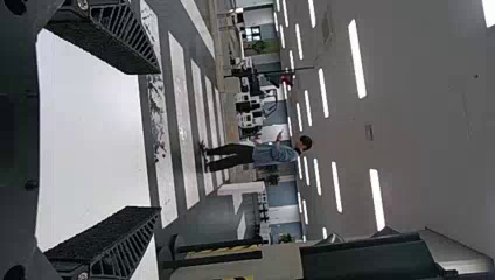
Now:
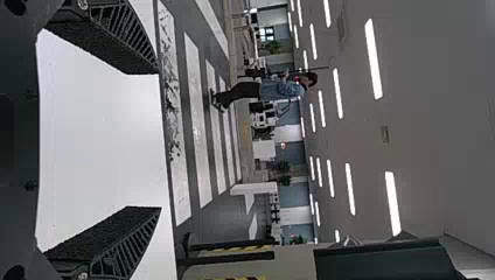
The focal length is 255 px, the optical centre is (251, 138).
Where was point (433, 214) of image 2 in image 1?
[415, 209]
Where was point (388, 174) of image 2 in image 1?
[372, 172]
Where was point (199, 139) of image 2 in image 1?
[185, 139]
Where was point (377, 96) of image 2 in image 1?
[361, 95]
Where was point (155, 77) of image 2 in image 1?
[135, 77]
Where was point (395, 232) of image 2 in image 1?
[379, 228]
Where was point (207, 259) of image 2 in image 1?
[194, 261]
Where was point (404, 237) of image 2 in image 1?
[387, 232]
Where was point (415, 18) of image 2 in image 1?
[395, 19]
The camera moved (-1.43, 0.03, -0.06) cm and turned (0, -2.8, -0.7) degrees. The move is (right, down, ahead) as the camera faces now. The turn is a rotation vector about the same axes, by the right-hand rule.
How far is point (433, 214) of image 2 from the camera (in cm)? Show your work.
In image 1: (415, 209)
Lens distortion: small
With the camera's turn undone = (415, 209) rotated by (0, 2.8, 0.7) degrees = (432, 214)
Shift in x = 432 - 433 = -1 px, too small to triangulate
Depth by eye ≈ 283.2 cm
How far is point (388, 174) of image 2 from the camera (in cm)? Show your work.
In image 1: (372, 172)
Lens distortion: small
With the camera's turn undone = (372, 172) rotated by (0, 2.8, 0.7) degrees = (387, 174)
Shift in x = 387 - 388 = -1 px, too small to triangulate
Depth by eye ≈ 386.9 cm
